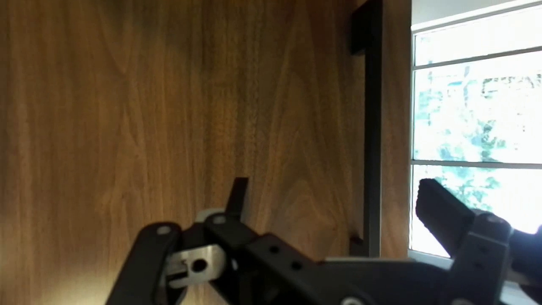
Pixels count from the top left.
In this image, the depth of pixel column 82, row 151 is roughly 7.3 in.
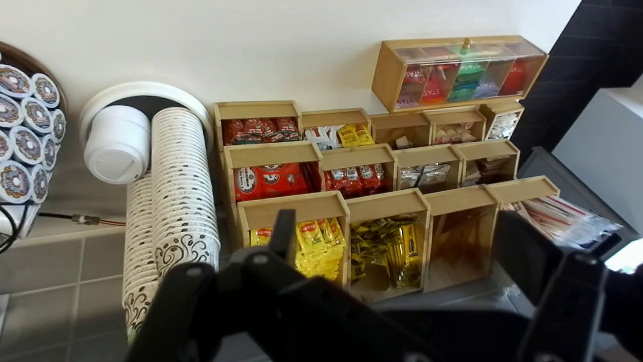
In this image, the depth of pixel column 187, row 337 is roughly 3.3 in.
